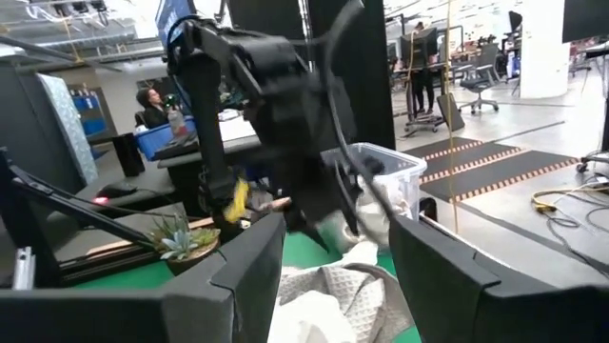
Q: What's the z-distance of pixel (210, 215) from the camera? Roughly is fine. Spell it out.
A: sixty-nine centimetres
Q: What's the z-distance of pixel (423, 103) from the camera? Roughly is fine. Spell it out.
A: five hundred twenty-five centimetres
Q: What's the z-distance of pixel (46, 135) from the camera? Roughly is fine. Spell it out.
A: three hundred thirty-seven centimetres
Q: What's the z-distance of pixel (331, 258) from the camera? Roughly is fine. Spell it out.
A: fifty-seven centimetres
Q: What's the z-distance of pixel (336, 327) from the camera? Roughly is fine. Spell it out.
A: twenty-eight centimetres
